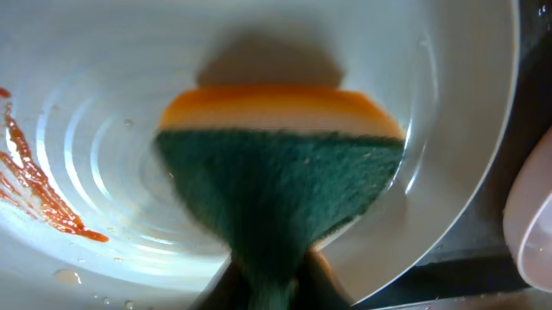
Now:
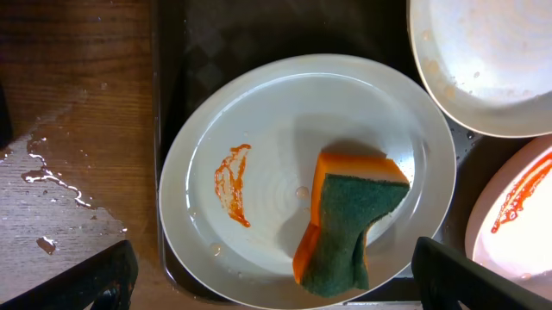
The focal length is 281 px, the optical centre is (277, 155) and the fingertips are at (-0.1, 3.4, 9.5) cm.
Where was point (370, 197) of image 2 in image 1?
[290, 183]
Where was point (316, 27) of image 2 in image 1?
out of view
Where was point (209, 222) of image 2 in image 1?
[25, 243]
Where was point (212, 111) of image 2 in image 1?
out of view
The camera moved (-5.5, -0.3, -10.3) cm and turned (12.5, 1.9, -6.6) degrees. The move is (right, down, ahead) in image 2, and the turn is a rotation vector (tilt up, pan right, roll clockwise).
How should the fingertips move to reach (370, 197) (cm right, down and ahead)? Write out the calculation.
Same point in image 1: (290, 183)
Lens distortion: small
With the camera's turn undone = (290, 183) rotated by (-12.5, -1.9, 6.6) degrees = (274, 248)
Disparity in x = 274 − 370 = -96 px
Pixels from centre = 274 − 277 = -3 px
Depth = (focal length × move right − pixels from centre × move ahead) / disparity = (281 × (-5.5) − (-3) × (-10.3)) / (-96) = (-1545.5 − 30.9) / (-96) = -1576.4 / (-96) = 16.4 cm
Right of the camera = (x − centre x) × depth / focal length = (370 − 277) × 16.4 / 281 = 5.4 cm
Down from the camera = (y − centre y) × depth / focal length = (197 − 155) × 16.4 / 281 = 2.5 cm
Offset = (right, down, depth) − fingertips = (5.4, 2.5, 16.4) − (-0.1, 3.4, 9.5) = (5.5, -0.9, 6.9) cm
If I closed now, would that point be between the fingertips? no
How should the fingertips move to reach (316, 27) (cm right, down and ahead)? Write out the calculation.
Same point in image 1: out of view, so can't triangulate
Estimated depth ≈ 15.4 cm
Right of the camera = (x − centre x) × depth / focal length = (316 − 277) × 15.4 / 281 = 2.1 cm
Down from the camera = (y − centre y) × depth / focal length = (27 − 155) × 15.4 / 281 = -7.0 cm
Offset = (right, down, depth) − fingertips = (2.1, -7.0, 15.4) − (-0.1, 3.4, 9.5) = (2.2, -10.4, 5.9) cm
If I closed now, would that point be between the fingertips? no
